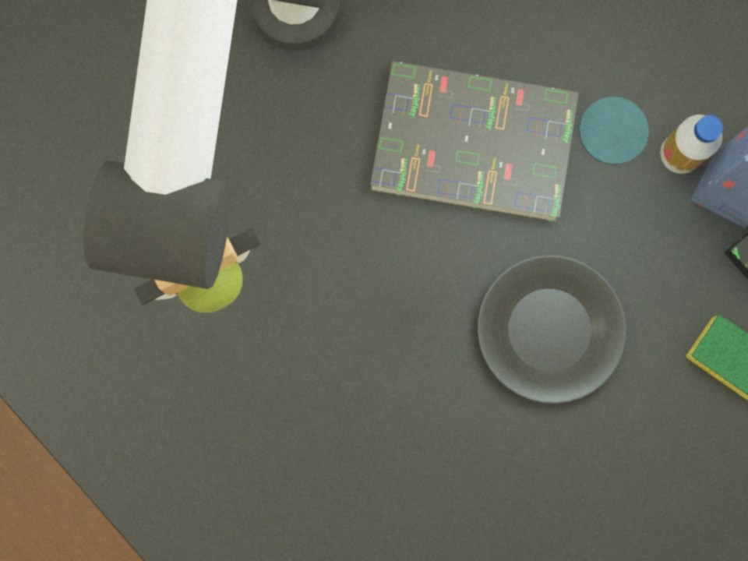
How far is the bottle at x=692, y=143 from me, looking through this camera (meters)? 1.31
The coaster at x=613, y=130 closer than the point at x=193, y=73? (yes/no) no
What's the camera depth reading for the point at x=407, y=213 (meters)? 1.40
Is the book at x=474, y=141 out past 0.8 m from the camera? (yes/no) yes
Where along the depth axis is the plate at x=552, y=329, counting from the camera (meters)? 1.38
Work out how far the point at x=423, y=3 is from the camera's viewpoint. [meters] 1.44
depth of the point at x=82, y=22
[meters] 1.43
